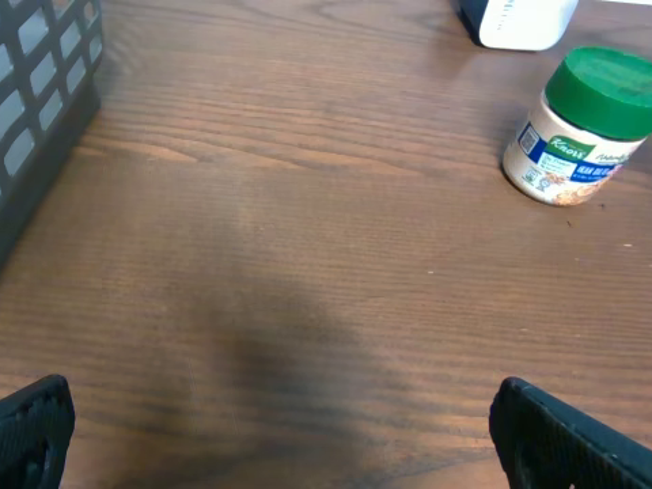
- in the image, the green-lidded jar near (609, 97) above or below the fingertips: Above.
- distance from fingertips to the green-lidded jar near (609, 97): 261 millimetres.
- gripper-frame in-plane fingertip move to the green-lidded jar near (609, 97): 183 millimetres to the right, then 39 millimetres up.
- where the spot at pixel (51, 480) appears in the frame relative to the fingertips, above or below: Below.
